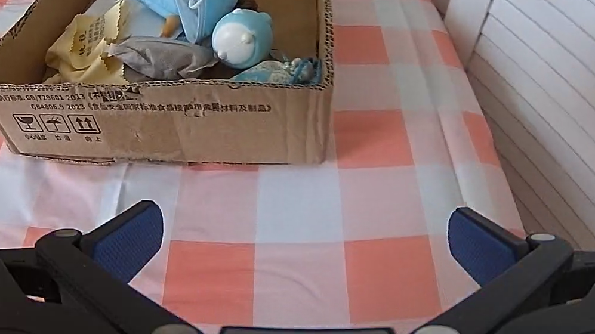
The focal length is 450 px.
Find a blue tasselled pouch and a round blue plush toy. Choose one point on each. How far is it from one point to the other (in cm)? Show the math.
Blue tasselled pouch: pixel (274, 71), depth ≈ 32.4 cm
Round blue plush toy: pixel (241, 37), depth ≈ 32.2 cm
Difference in the image plane ≈ 3.5 cm
Depth difference = 32.4 − 32.2 = 0.2 cm
Straight-line distance = √(difference in the image plane² + depth difference²) = √(3.5² + 0.2²) = 3.5 cm
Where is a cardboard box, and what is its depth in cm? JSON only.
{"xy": [167, 122], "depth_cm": 27.2}
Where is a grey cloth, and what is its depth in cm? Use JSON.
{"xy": [161, 56], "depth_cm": 31.0}
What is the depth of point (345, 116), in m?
0.35
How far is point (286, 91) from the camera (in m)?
0.26
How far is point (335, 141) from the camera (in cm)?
33.0
